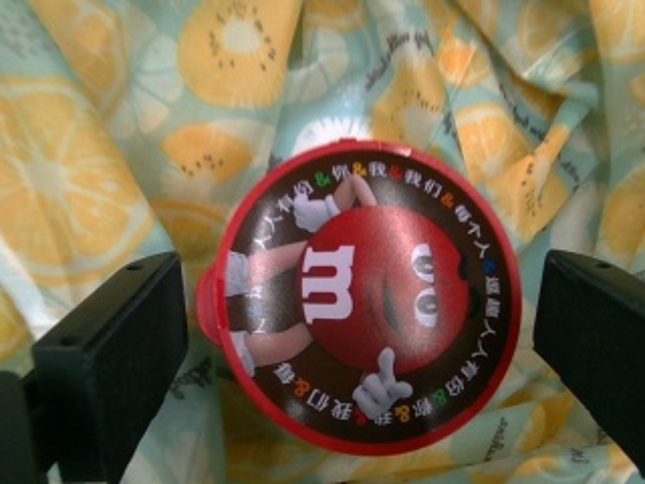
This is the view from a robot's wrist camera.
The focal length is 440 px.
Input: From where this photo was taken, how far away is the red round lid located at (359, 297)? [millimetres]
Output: 85
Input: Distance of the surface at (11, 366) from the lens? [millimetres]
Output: 107
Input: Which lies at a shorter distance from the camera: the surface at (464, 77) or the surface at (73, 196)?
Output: surface at (73, 196)
